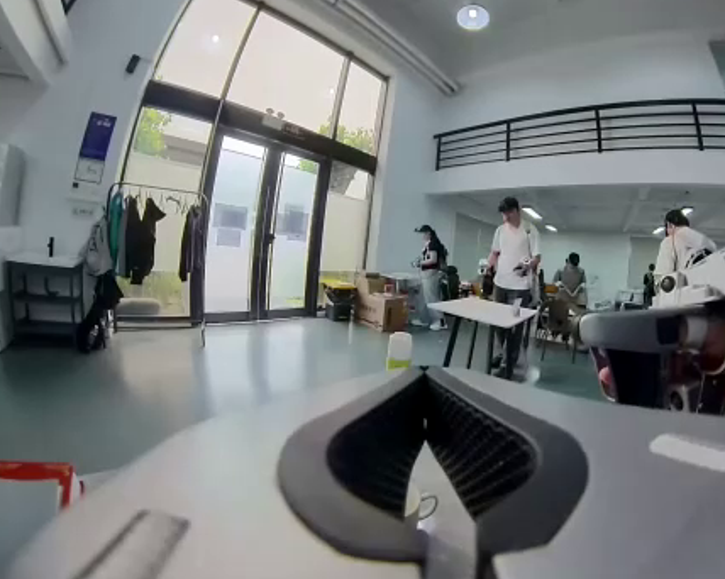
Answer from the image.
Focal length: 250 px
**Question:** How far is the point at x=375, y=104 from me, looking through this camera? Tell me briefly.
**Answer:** It's about 3.94 m away.

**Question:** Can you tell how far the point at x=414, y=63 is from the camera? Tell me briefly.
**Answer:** It's roughly 3.49 m from the lens.

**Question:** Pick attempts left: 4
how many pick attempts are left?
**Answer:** There are 4 pick attempts left.

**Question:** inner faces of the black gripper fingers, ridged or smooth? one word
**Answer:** Ridged

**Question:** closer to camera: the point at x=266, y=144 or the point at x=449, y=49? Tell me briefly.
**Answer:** Closer: the point at x=266, y=144

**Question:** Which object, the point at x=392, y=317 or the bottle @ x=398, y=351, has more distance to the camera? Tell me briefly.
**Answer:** The farther one is the point at x=392, y=317.

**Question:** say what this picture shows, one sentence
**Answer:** A gripper's-eye view over a pale tabletop in a bright, high-ceilinged workspace with people standing in the background.

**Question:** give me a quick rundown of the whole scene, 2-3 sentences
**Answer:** A black gripper sits over a light tabletop in the foreground, with a small white and yellow-green bottle just beyond it. Behind that is a large room with tall glass doors, a clothes rack and cardboard boxes on the floor. Several people are on the right, near a white table and under a railed balcony.

